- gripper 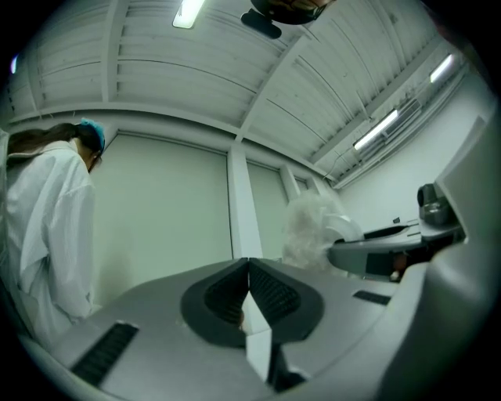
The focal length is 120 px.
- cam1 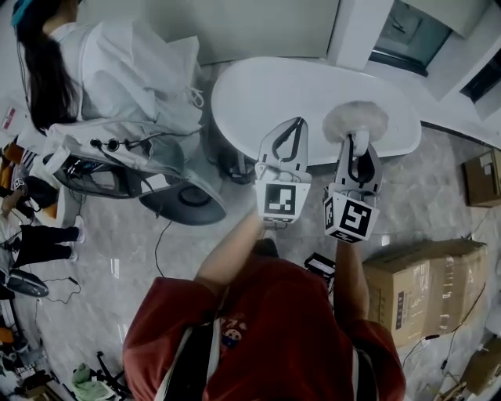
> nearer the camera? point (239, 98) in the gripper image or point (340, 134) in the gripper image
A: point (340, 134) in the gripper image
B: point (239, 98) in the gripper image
B
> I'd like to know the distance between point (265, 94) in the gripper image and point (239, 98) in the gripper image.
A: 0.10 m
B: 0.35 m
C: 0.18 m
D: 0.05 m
B
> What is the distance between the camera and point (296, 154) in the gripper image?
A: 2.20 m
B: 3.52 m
A
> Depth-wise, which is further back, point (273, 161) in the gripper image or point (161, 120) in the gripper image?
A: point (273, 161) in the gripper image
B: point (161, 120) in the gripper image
A
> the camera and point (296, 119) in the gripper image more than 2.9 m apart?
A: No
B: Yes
A
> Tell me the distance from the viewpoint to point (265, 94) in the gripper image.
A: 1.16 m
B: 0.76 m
A
